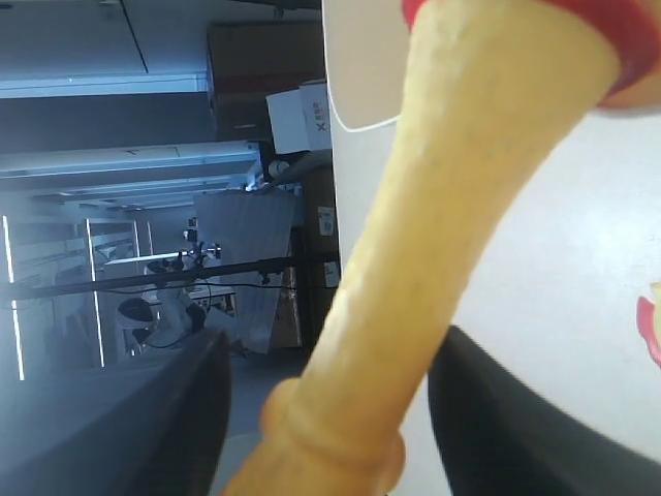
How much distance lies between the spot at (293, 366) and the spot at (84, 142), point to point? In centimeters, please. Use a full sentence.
distance from the spot at (293, 366) to the spot at (84, 142) is roughly 154.7 centimeters
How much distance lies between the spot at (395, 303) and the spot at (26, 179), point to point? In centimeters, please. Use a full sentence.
distance from the spot at (395, 303) to the spot at (26, 179) is roughly 515.7 centimeters
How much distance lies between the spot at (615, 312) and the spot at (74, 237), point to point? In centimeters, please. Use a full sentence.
distance from the spot at (615, 312) to the spot at (74, 237) is roughly 498.2 centimeters
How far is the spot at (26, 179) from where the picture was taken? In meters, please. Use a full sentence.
From the viewpoint of this photo, the spot at (26, 179) is 4.497 meters away.
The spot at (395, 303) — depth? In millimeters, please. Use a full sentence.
The camera sees the spot at (395, 303) at a depth of 100 millimeters.
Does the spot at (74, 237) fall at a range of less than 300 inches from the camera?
yes
